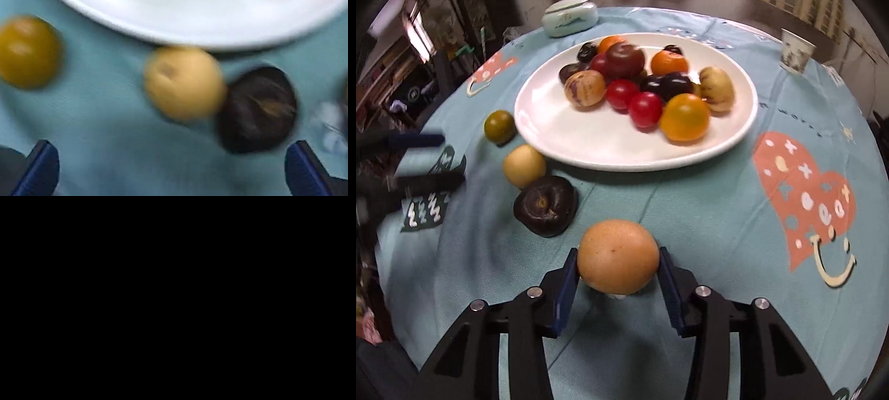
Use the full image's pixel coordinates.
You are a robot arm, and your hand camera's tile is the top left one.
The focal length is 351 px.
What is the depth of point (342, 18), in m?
0.218
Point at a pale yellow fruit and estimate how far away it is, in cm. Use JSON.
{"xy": [185, 82], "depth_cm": 16.3}
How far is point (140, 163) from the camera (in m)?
0.174
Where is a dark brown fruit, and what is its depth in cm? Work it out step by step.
Pixel: (257, 109)
Opposite edges: (214, 125), (296, 99)
Size in the image = √((296 − 214)² + (125 − 99)²) = 86 px
Actual size ≈ 4.6 cm
Depth = focal length × actual size ÷ size in the image = 351 × 4.6 ÷ 86 = 18.8 cm
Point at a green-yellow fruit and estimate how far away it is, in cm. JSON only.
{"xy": [26, 52], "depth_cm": 16.5}
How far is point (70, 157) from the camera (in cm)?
17.2
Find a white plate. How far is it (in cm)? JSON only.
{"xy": [199, 8], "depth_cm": 20.8}
